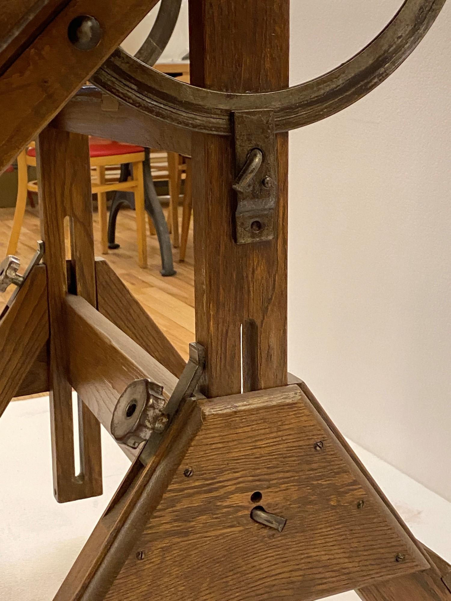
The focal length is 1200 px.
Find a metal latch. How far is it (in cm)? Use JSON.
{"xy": [255, 175], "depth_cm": 117.9}
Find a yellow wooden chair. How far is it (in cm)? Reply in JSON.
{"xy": [98, 187], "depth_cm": 391.3}
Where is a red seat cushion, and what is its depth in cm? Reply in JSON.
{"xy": [103, 148], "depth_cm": 381.9}
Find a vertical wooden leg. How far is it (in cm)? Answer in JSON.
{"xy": [78, 205], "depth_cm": 172.2}
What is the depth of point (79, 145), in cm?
170.1
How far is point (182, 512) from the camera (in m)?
1.189
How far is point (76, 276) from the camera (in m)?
1.715
